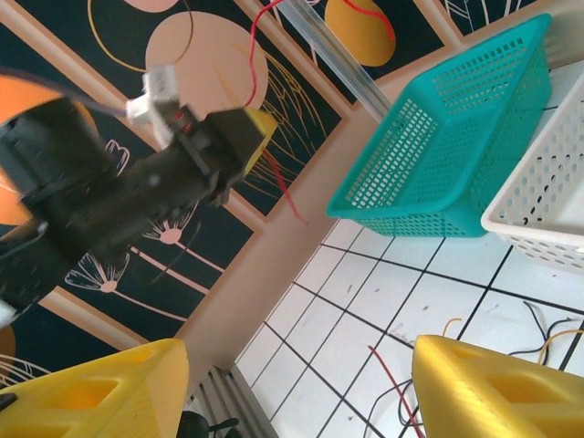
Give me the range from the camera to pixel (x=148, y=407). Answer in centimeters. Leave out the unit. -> 7.1
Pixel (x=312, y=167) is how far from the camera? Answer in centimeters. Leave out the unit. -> 84.9
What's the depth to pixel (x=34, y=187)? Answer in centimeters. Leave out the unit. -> 27.1
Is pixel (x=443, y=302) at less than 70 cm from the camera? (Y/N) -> Y
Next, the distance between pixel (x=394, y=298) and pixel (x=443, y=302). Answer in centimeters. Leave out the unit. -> 7.8
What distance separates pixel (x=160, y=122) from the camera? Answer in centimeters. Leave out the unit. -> 32.1
